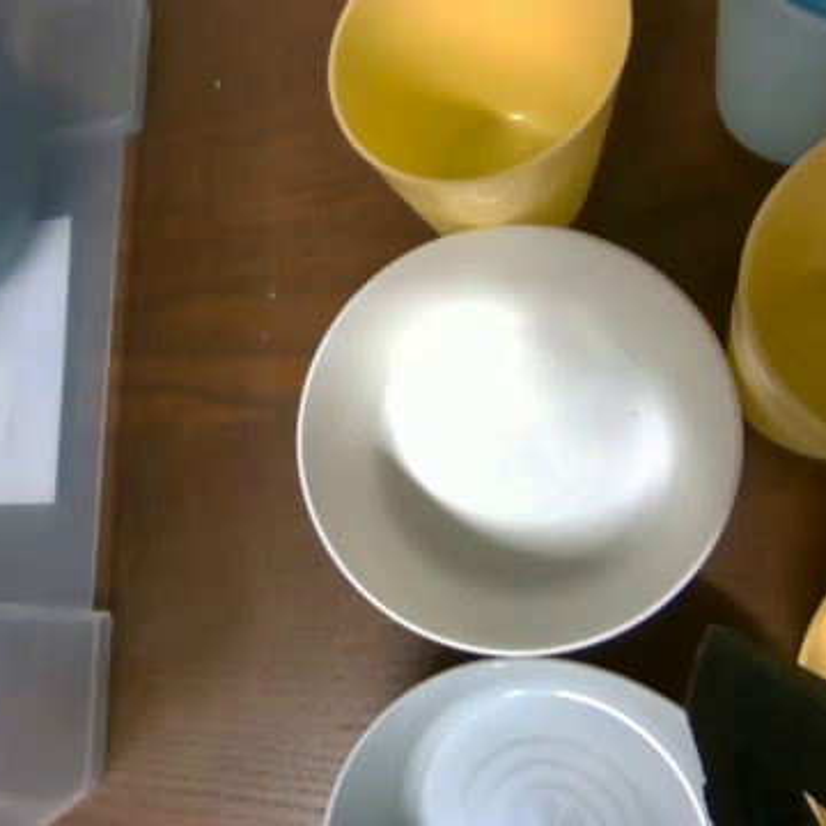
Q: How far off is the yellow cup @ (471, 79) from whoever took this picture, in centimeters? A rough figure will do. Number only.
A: 24
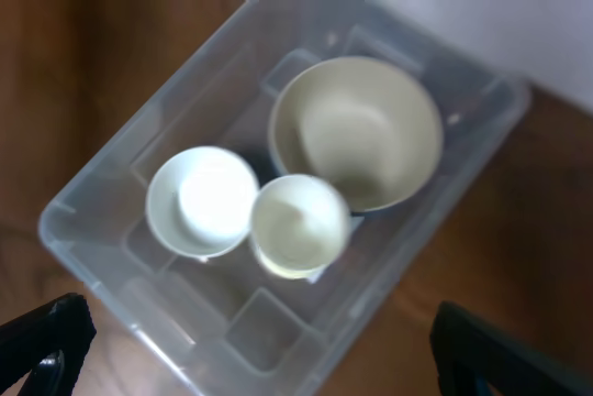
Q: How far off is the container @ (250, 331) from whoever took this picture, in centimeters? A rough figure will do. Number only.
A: 40
